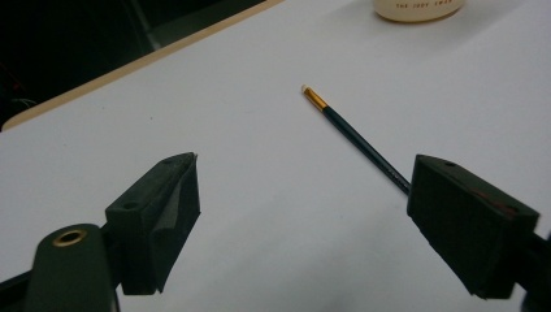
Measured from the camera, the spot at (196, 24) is 162.2 centimeters away.
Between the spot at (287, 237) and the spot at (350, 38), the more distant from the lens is the spot at (350, 38).
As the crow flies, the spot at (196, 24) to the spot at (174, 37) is 14.9 centimeters.
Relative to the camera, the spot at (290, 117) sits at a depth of 24.0 centimeters.
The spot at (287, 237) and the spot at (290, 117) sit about 11.1 centimeters from each other.
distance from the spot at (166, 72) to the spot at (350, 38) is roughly 22.5 centimeters
